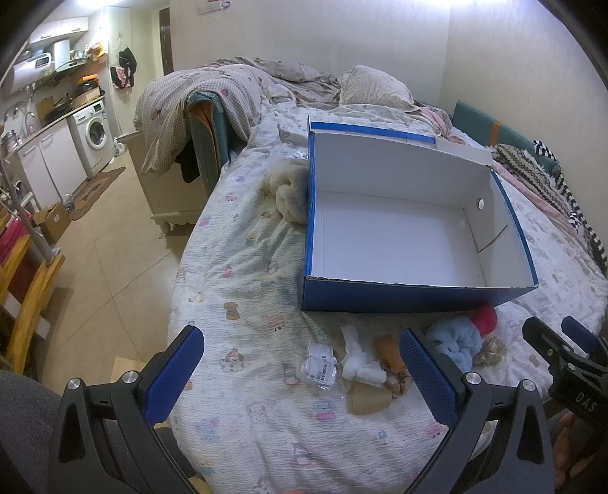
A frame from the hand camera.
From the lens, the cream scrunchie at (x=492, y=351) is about 22 cm away.
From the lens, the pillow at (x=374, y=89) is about 96 cm away.
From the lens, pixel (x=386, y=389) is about 22 cm away.
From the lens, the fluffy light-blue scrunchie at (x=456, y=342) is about 23 cm away.
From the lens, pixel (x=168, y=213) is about 95 cm away.
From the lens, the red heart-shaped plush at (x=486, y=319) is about 26 cm away.
